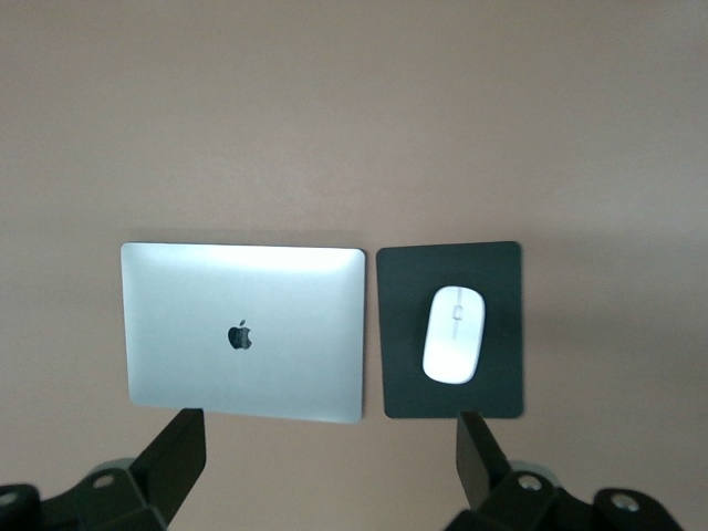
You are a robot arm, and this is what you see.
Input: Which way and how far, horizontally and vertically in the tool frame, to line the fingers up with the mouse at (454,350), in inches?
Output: 4.7 inches to the right; 2.2 inches down.
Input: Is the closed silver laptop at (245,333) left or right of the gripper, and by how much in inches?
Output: 5.0 inches to the left.
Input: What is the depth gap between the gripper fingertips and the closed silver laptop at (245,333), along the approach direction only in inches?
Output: 14.0 inches.
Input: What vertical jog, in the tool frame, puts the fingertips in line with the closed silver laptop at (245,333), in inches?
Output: 1.8 inches down.
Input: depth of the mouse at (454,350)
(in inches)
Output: 19.0 inches.
